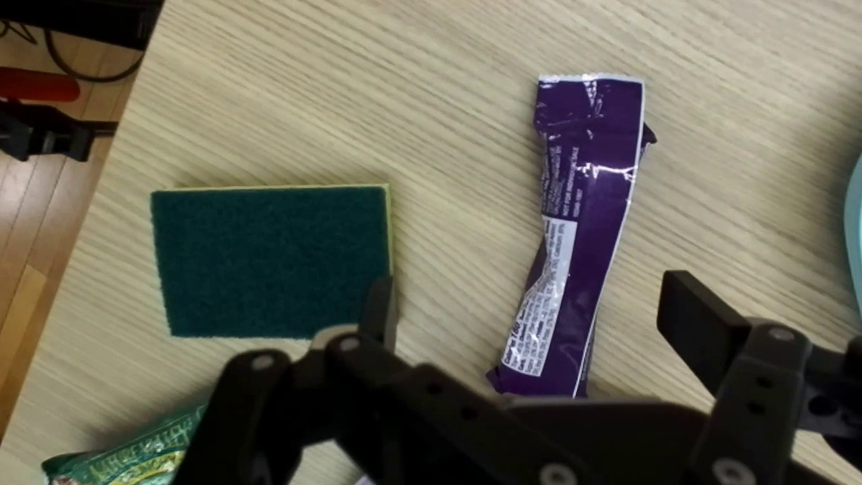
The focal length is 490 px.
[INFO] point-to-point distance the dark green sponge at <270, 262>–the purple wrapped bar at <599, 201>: 142 millimeters
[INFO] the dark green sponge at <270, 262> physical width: 69 millimeters
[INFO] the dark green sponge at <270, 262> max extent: 111 millimeters
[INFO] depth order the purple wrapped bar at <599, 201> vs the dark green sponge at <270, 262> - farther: the dark green sponge
